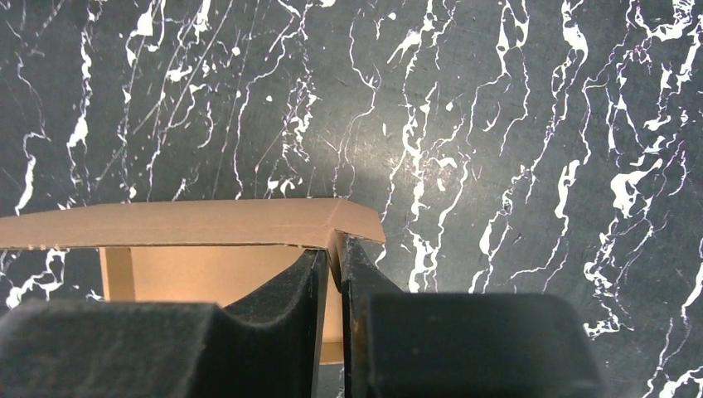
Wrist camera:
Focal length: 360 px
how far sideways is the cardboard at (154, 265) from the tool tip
left by 0.164 meters
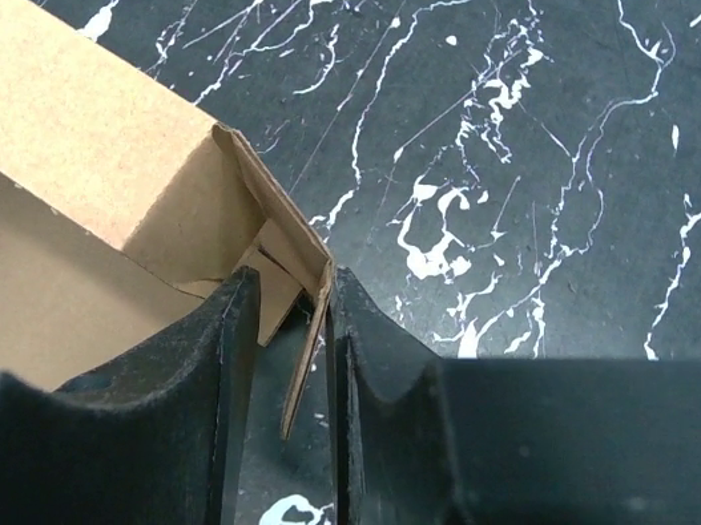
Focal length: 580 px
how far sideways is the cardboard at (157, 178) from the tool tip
left by 0.021 meters
